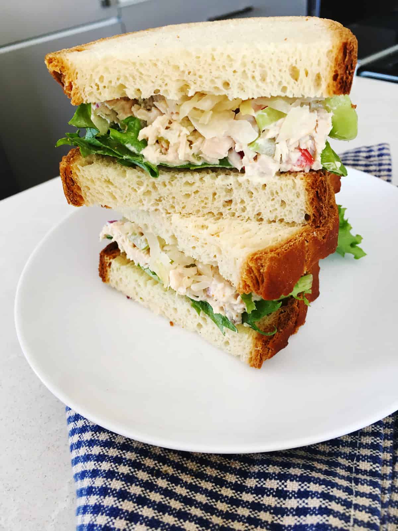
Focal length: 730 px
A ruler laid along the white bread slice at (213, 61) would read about 118 millimeters.
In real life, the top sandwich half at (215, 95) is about 109 millimeters long.
